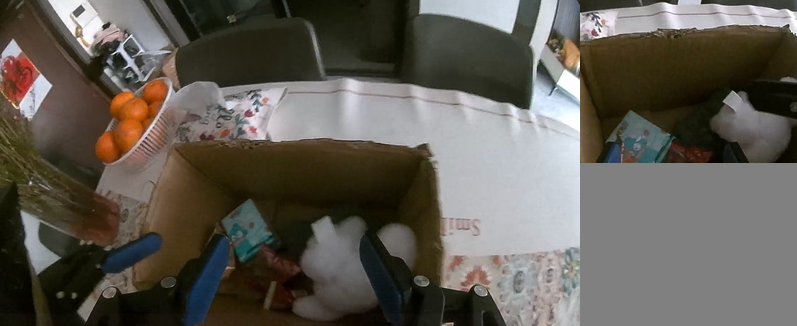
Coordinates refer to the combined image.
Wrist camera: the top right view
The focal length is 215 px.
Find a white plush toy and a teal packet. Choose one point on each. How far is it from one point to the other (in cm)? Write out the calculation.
White plush toy: pixel (755, 134), depth: about 21.0 cm
Teal packet: pixel (647, 144), depth: about 23.5 cm
Offset in the image plane: about 11.6 cm
Depth offset = 23.5 - 21.0 = 2.5 cm
Total distance = sqrt(offset in the image plane^2 + depth offset^2) = sqrt(11.6^2 + 2.5^2) = 11.9 cm
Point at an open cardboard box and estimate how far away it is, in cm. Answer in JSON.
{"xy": [661, 71], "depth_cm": 21.9}
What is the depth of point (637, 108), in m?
0.272
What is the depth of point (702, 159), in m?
0.232
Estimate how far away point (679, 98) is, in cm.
28.1
